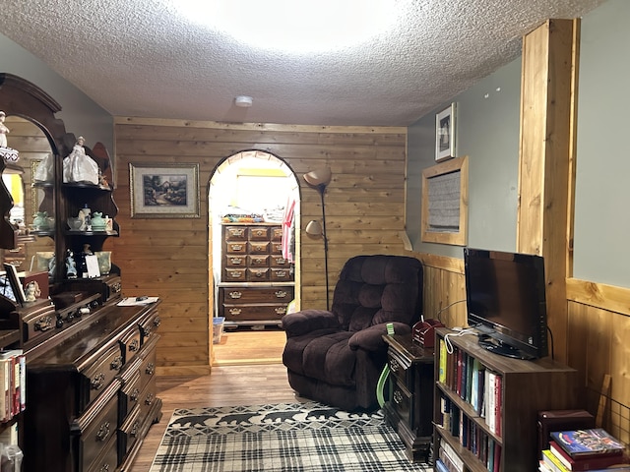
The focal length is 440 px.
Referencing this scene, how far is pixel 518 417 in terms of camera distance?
1821 mm

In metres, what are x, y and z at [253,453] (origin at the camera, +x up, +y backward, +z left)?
(-1.36, -2.77, 0.38)

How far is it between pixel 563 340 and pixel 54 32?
2.92 meters

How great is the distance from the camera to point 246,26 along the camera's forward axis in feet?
6.97

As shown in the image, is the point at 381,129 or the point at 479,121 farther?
the point at 381,129

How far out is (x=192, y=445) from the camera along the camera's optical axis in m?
2.85

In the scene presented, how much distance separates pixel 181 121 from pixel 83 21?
200 cm

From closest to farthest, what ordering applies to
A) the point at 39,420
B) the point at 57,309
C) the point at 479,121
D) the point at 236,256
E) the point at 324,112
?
the point at 39,420 < the point at 57,309 < the point at 479,121 < the point at 324,112 < the point at 236,256

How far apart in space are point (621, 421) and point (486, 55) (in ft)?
6.31

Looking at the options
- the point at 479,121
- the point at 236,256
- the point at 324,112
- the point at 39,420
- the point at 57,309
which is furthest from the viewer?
the point at 236,256

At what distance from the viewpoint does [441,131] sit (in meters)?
3.45

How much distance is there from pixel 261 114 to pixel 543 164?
2.46 metres

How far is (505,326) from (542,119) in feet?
3.28

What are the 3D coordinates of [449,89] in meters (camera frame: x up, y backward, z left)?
(1.03, -3.13, -0.95)

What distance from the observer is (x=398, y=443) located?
2.88 metres

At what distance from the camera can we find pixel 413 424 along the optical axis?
2719mm

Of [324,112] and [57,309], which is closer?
[57,309]

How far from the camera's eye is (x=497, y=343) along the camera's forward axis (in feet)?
7.22

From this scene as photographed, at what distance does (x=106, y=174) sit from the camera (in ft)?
9.83

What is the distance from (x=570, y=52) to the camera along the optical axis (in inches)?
81.5

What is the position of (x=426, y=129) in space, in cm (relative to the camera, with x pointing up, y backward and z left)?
(93, -383, -97)

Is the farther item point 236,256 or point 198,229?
point 236,256

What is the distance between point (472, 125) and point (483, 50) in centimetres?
66
